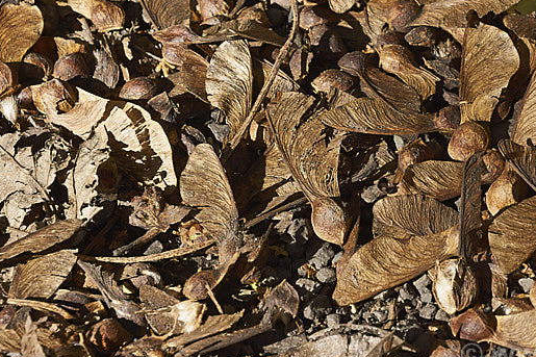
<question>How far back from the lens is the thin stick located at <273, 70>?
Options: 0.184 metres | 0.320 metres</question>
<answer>0.320 metres</answer>
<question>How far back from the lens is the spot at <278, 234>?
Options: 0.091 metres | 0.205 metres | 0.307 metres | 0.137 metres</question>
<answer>0.307 metres</answer>
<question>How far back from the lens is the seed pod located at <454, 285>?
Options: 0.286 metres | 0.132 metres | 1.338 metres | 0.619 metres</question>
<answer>0.286 metres</answer>
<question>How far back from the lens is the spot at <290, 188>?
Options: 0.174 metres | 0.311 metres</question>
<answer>0.311 metres</answer>
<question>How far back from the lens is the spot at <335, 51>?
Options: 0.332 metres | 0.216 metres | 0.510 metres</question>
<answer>0.332 metres</answer>
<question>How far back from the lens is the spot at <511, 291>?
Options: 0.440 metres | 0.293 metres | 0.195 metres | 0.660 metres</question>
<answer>0.293 metres</answer>
